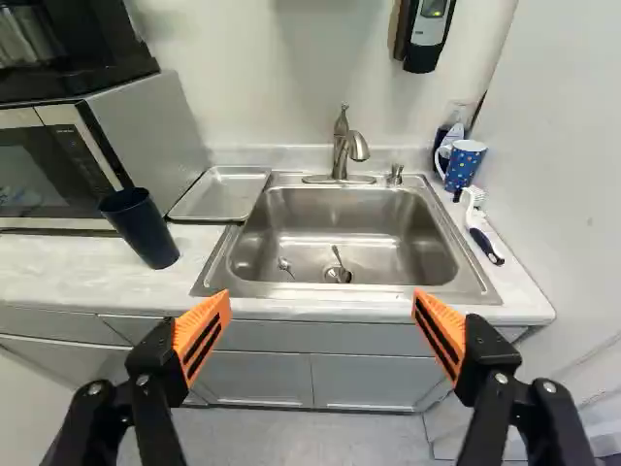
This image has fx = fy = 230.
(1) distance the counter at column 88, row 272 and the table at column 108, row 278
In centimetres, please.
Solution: About 6 centimetres
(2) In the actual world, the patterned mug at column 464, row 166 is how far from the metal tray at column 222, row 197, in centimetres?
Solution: About 73 centimetres
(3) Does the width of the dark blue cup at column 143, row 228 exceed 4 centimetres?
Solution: Yes
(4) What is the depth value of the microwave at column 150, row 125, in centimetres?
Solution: About 55 centimetres
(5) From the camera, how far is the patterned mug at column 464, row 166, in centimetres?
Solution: About 66 centimetres
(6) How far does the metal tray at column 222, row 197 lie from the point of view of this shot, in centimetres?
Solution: About 73 centimetres
